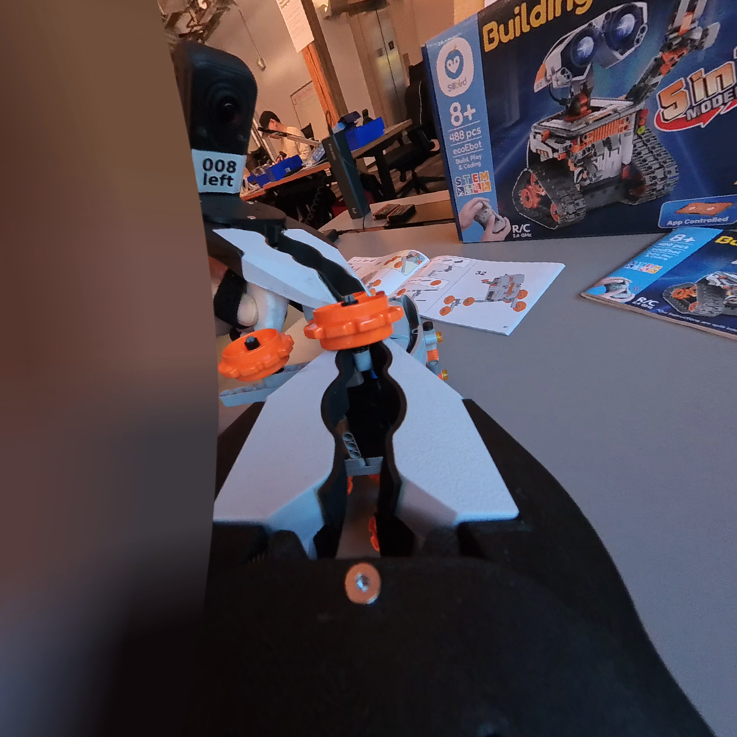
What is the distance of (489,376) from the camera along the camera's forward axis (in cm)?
26.1

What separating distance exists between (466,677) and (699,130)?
0.41m

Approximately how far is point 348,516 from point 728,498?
204 millimetres

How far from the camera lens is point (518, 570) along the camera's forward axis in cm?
5.5

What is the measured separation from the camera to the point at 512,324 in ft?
0.96

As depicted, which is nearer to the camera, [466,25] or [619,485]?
[619,485]

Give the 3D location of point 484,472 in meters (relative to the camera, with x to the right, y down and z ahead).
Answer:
(0.027, 0.025, 0.073)

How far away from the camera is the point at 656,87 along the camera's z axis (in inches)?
9.82

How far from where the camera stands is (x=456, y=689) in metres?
0.04

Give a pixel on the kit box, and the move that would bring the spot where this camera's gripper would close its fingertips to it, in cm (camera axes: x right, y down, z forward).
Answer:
(598, 119), offset (21.2, -21.4, 13.0)

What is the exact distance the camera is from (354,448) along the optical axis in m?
0.16

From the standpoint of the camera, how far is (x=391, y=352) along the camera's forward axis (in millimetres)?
117

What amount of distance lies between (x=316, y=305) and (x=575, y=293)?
0.26m

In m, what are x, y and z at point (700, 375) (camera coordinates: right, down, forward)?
(0.212, 0.005, 0.197)

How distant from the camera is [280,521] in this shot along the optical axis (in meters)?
0.06

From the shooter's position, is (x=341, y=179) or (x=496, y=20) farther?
(x=341, y=179)

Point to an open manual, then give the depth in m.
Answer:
[478,287], 0.360 m

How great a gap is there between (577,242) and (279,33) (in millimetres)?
7137

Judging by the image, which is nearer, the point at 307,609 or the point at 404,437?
the point at 307,609
